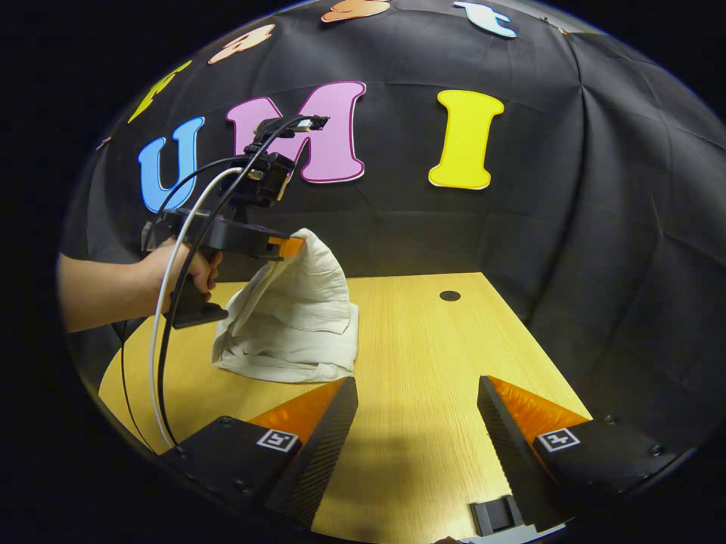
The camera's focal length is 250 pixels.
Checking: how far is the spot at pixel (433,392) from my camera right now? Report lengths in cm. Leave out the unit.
32.4
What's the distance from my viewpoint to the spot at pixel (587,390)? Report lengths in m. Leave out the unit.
0.429
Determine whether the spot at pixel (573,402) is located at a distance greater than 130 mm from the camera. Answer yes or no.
yes
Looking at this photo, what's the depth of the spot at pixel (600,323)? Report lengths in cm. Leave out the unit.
41.8
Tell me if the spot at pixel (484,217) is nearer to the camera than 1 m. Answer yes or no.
yes
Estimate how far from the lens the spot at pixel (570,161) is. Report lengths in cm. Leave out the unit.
43.3
